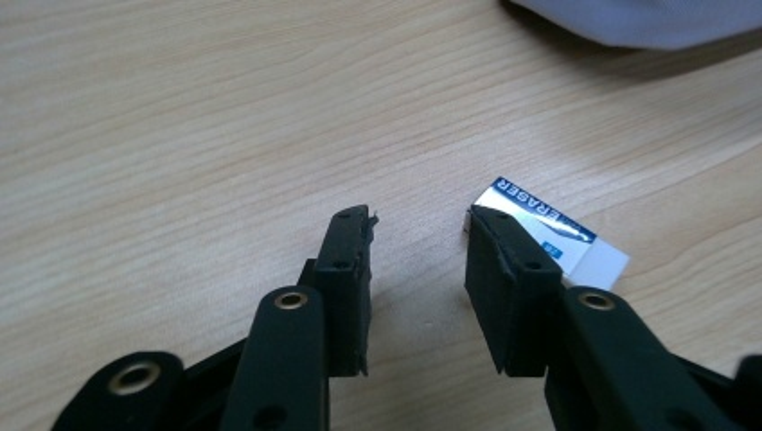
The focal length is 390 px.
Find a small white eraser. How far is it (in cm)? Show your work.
Pixel: (592, 263)
Edge pixels: (484, 192), (614, 281)
Size in pixels = sqrt((614 - 484)^2 + (281 - 192)^2) = 158 px
Physical size ≈ 4.2 cm
Depth = focal length * physical size / size in pixels = 390 * 4.2 / 158 = 10.4 cm
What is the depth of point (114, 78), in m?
0.176
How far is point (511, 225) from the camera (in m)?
0.085
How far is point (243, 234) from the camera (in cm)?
13.0
